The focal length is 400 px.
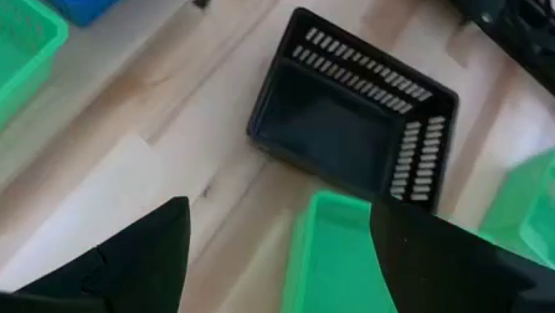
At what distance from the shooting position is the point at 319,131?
1.155 ft

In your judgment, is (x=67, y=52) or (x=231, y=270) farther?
(x=231, y=270)

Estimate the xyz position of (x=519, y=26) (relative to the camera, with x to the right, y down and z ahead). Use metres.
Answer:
(0.256, -0.138, 0.443)

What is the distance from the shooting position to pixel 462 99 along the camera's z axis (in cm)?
42.5

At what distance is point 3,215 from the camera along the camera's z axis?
258 mm

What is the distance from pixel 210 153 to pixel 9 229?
150mm

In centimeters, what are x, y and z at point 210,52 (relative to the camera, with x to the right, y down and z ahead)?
(-5.6, -8.7, 33.1)

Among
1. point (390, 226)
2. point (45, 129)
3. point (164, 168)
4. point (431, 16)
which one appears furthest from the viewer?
point (431, 16)

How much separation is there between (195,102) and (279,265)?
0.145m

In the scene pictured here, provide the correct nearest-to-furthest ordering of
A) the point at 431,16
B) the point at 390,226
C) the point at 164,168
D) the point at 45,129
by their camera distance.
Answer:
the point at 390,226 < the point at 45,129 < the point at 164,168 < the point at 431,16

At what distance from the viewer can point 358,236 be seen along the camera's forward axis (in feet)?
1.135

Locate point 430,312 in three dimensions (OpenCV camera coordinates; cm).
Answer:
(3.0, 3.1, 8.3)

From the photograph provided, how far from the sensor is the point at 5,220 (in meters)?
0.258

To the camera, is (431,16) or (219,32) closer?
(219,32)

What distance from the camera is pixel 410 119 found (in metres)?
0.377

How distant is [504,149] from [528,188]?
0.064 metres

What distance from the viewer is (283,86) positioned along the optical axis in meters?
0.348

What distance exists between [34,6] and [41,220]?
15.3 cm

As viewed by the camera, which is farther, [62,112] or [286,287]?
[286,287]

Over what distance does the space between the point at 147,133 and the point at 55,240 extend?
0.099m

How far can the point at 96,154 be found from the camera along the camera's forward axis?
0.285 meters

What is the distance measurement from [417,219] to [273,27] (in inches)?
11.76

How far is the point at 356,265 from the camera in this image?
0.340 meters
